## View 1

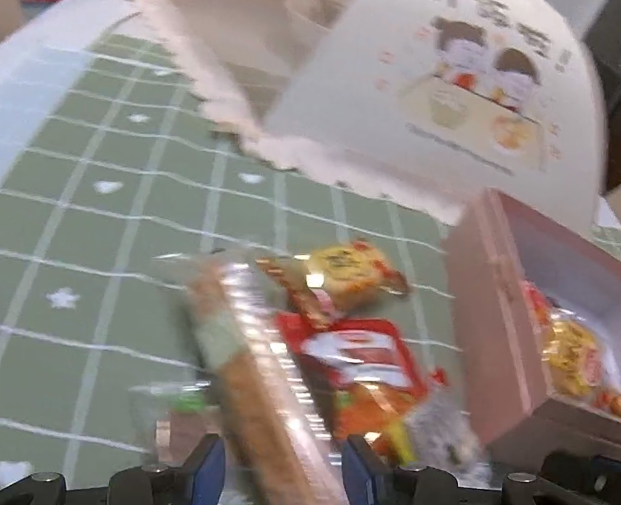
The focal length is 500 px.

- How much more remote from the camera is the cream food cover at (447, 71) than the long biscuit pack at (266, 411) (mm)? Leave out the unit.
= 225
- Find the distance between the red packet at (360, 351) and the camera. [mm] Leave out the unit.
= 262
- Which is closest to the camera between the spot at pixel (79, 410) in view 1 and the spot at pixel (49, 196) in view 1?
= spot at pixel (79, 410) in view 1
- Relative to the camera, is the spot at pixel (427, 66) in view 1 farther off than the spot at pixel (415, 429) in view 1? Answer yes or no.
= Yes.
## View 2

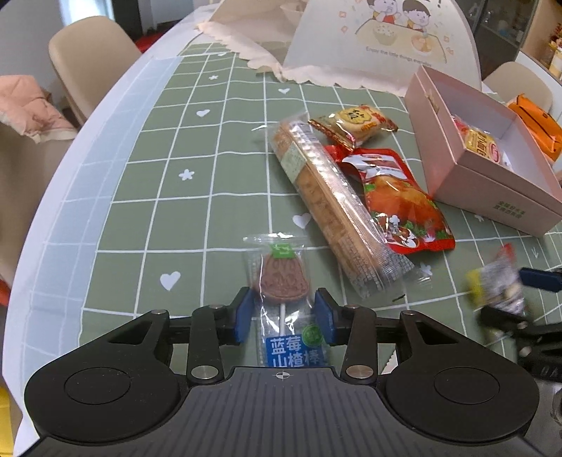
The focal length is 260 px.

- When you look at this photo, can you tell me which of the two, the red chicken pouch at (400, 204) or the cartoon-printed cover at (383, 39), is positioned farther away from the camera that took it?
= cartoon-printed cover
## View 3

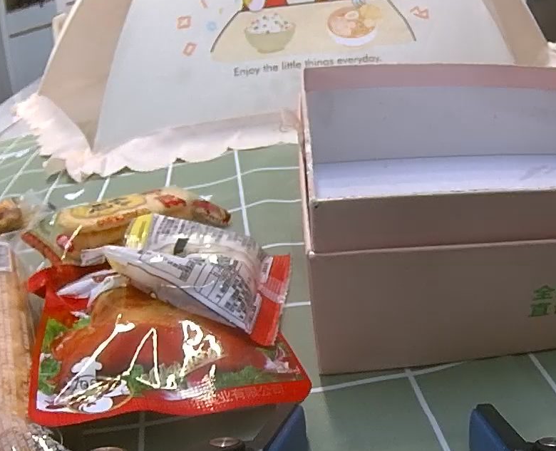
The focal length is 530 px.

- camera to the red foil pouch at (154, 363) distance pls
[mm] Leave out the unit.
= 175
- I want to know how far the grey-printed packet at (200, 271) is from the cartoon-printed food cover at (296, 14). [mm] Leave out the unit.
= 306
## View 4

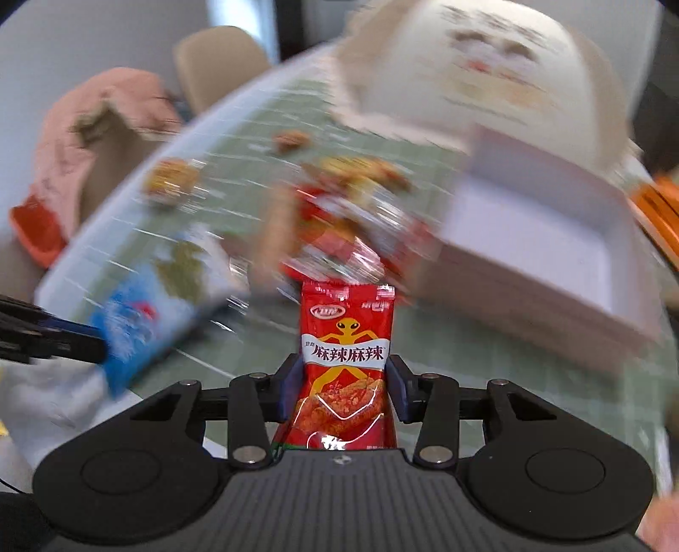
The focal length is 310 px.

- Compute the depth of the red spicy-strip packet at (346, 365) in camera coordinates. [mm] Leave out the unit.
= 122
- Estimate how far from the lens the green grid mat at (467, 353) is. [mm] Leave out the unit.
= 219
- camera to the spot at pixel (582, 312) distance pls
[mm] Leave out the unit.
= 171
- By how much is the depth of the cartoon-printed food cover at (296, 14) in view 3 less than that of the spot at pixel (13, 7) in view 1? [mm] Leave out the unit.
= 406
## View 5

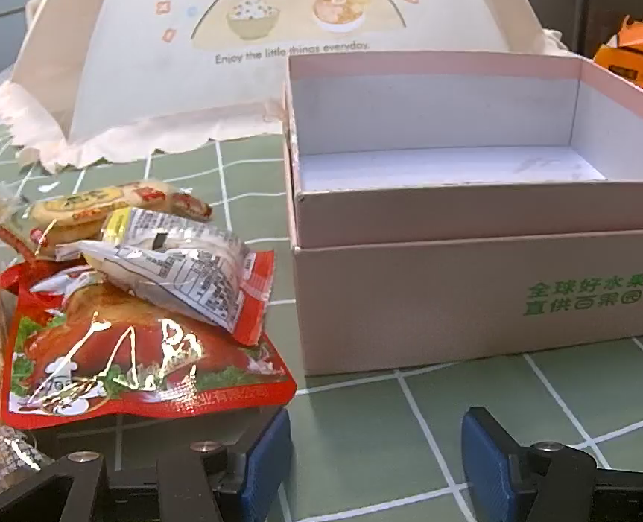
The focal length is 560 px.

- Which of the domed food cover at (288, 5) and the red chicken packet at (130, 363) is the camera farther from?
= domed food cover
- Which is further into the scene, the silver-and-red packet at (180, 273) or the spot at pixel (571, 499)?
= silver-and-red packet at (180, 273)
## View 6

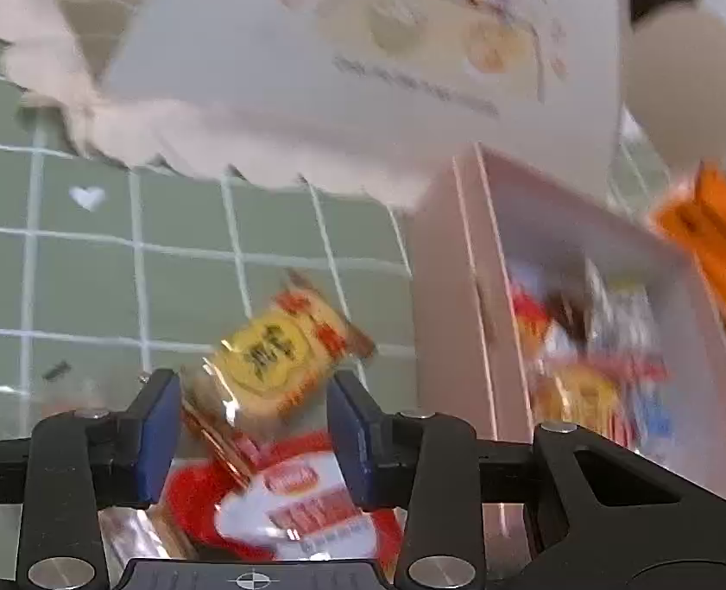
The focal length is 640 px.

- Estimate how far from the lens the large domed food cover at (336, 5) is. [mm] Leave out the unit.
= 335
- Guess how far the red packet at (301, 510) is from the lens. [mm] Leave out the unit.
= 223
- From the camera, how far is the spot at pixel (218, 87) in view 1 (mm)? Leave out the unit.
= 463
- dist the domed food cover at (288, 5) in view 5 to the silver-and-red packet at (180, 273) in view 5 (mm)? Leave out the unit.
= 305
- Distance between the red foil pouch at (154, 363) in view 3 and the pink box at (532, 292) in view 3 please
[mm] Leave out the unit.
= 133
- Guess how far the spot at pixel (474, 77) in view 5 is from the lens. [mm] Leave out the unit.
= 336
